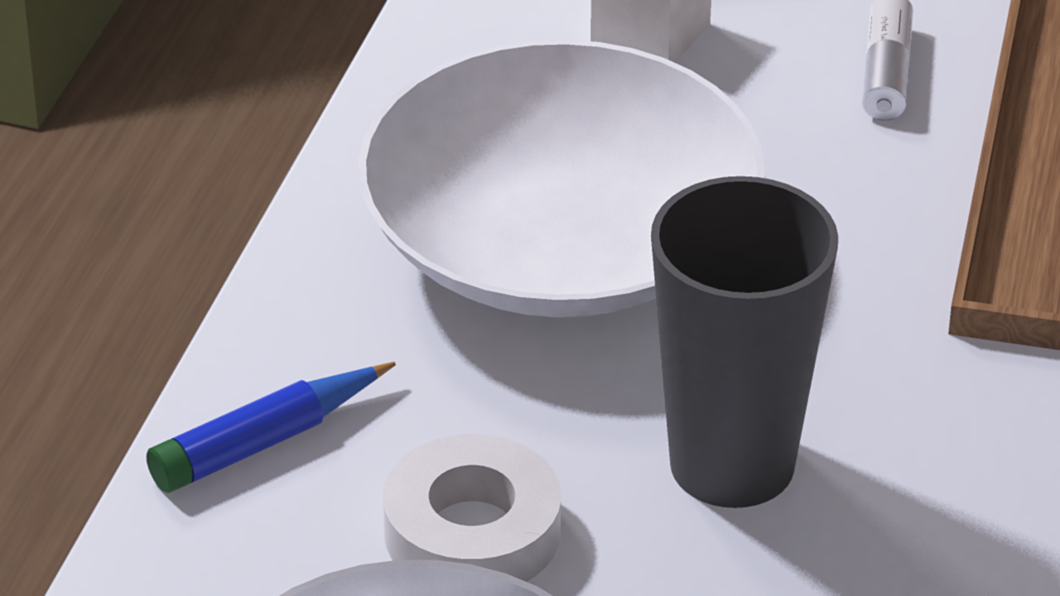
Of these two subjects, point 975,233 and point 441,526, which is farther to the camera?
point 975,233

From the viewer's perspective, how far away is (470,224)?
5.057ft

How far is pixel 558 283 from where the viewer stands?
1.515 meters

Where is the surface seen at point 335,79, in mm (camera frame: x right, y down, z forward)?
(-145, -163, 2855)

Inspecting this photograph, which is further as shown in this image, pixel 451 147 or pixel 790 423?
pixel 451 147

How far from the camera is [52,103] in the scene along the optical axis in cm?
282.2

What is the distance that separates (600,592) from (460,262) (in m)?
0.185

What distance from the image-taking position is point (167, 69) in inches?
112.73

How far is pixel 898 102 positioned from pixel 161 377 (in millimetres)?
1106

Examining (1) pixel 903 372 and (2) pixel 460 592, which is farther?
(1) pixel 903 372

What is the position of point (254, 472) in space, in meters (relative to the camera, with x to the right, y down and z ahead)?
(-0.104, 0.066, 1.440)

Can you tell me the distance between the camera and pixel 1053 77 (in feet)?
5.301

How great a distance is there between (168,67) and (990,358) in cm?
146.2

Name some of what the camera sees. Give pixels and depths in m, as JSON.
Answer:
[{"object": "marker", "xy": [253, 427], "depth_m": 1.435}, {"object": "battery", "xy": [888, 59], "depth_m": 1.600}]

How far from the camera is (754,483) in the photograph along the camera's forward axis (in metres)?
1.418

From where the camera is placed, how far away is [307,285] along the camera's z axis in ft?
4.987

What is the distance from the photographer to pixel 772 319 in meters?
1.353

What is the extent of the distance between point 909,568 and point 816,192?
0.215 metres
